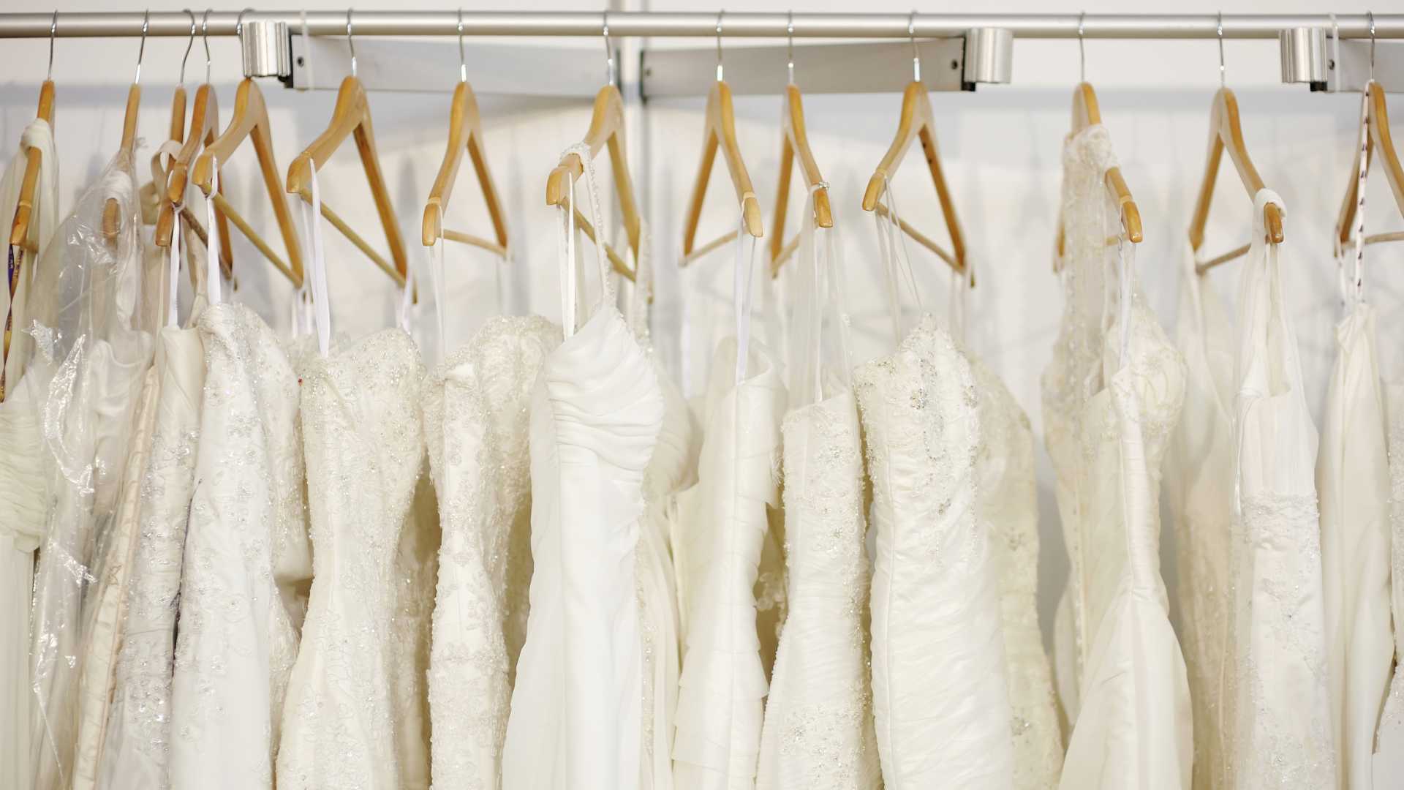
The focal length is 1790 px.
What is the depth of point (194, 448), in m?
1.608
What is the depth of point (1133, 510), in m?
1.637
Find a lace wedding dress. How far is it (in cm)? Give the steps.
Position in the image: (1204, 519)
Edges: (1187, 249), (1208, 789)
Apparent span = √((1208 − 1187)² + (789 − 249)²) = 540 px
True span ≈ 53.9 cm
Depth = focal length × true span / apparent span = 1790 × 53.9 / 540 = 178.7 cm
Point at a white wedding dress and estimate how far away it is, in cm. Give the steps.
Position in the image: (732, 561)
Edges: (715, 789), (749, 262)
Apparent span = √((749 − 715)² + (789 − 262)²) = 528 px
True span ≈ 47.5 cm
Depth = focal length × true span / apparent span = 1790 × 47.5 / 528 = 161.0 cm
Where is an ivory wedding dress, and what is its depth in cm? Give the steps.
Position in the image: (930, 562)
Edges: (888, 204), (950, 786)
Apparent span = √((950 − 888)² + (786 − 204)²) = 585 px
True span ≈ 51.5 cm
Depth = focal length × true span / apparent span = 1790 × 51.5 / 585 = 157.6 cm
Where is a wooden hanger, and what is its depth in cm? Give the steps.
Position in the image: (369, 159)
Edges: (347, 13), (401, 286)
Apparent span = √((401 − 347)² + (286 − 13)²) = 278 px
True span ≈ 27.9 cm
Depth = focal length × true span / apparent span = 1790 × 27.9 / 278 = 179.6 cm
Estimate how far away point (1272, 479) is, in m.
1.609
